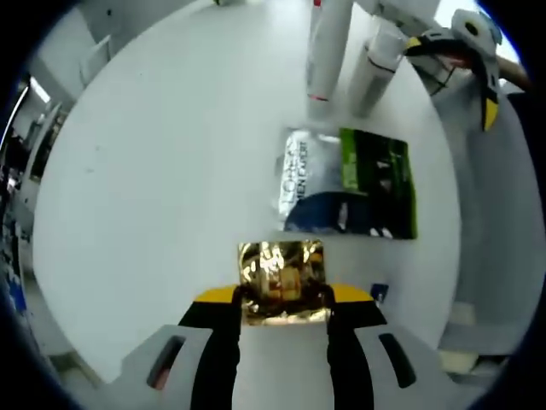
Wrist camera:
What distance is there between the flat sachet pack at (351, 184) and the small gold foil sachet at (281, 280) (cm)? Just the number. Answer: 11.1
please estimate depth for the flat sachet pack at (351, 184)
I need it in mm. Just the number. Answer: 164
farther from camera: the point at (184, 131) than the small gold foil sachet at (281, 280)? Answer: Yes
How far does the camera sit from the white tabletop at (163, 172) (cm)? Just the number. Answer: 17.6
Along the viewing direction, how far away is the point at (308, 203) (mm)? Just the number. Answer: 161
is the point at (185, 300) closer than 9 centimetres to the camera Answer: No
